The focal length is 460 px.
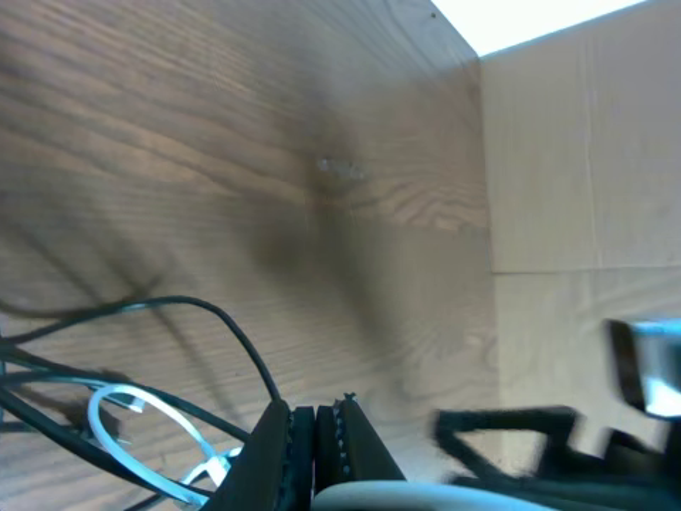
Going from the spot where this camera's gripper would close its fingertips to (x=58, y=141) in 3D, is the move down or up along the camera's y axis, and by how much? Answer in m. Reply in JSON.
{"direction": "up", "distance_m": 0.094}

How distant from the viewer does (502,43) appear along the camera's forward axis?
83.8 cm

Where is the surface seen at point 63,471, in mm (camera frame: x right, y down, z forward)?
(-141, 110, 222)

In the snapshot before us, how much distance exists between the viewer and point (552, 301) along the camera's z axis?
2.642 ft

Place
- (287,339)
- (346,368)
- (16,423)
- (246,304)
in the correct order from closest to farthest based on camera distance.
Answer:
1. (16,423)
2. (246,304)
3. (287,339)
4. (346,368)

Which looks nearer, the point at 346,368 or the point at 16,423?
the point at 16,423

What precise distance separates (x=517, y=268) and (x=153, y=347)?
0.71m

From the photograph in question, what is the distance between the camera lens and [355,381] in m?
0.46

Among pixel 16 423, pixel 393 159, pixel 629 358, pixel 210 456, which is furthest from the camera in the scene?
pixel 393 159

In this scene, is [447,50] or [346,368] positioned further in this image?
[447,50]

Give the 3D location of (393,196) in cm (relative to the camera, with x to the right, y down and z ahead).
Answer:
(6.2, -7.0, 55.4)

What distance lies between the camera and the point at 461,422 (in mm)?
265

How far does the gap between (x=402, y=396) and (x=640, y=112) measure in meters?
0.58

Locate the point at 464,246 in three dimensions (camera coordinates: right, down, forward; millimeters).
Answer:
(198, -15, 757)

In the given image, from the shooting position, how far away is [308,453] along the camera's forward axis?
79 mm

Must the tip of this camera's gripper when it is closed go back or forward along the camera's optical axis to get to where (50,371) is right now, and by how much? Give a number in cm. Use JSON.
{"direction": "forward", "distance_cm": 12.5}

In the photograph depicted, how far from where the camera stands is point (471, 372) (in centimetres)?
74.4

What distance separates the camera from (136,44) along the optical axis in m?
0.27

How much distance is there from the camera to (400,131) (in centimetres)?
58.5

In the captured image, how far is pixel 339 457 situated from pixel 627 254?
80.6 cm

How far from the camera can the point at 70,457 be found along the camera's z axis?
8.88 inches

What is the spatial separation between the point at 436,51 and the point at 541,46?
23.6cm

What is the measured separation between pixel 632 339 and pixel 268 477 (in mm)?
222

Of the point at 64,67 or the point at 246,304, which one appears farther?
the point at 246,304

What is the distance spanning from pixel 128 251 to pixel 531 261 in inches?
28.47

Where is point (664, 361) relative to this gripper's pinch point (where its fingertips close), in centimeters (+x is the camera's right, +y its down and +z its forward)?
(14.4, 1.1, 10.8)

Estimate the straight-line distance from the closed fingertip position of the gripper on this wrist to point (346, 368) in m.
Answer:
0.36
